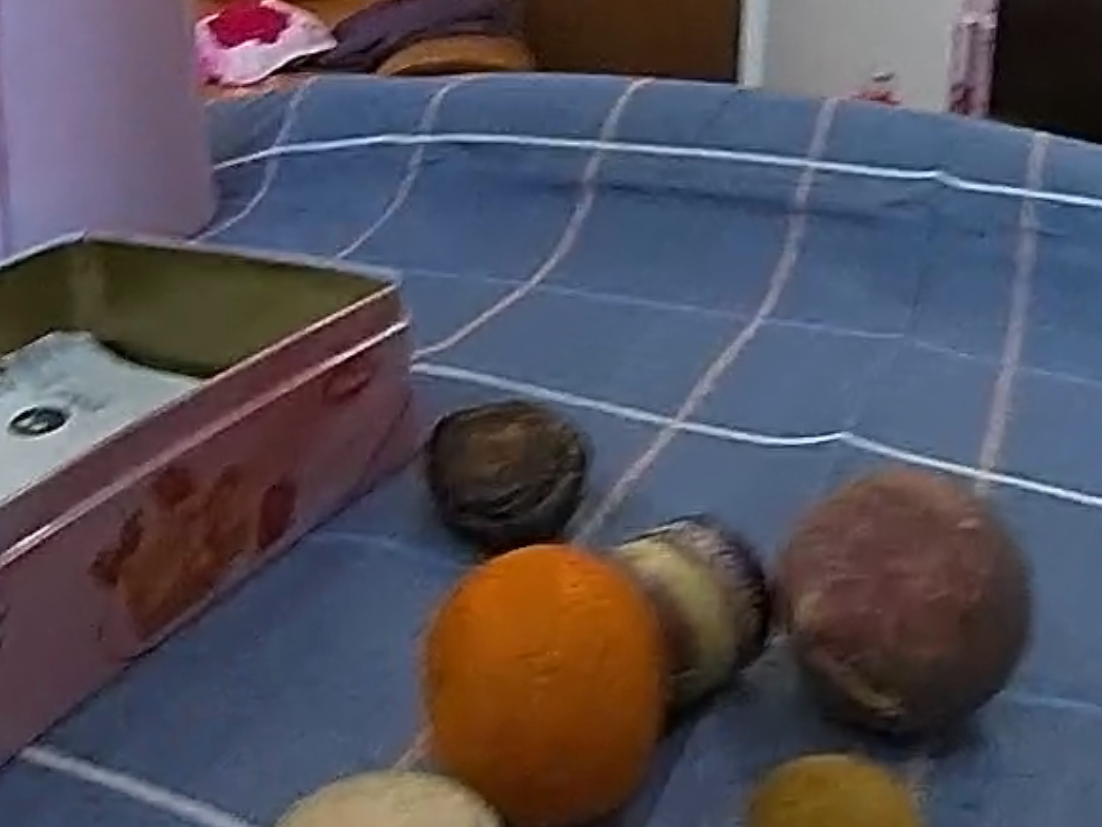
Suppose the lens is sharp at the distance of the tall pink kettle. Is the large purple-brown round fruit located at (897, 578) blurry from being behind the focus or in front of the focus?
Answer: In front of the focus
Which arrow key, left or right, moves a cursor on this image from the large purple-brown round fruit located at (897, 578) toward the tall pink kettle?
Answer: Left
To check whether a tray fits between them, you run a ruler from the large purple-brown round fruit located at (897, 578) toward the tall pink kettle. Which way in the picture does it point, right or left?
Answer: Left
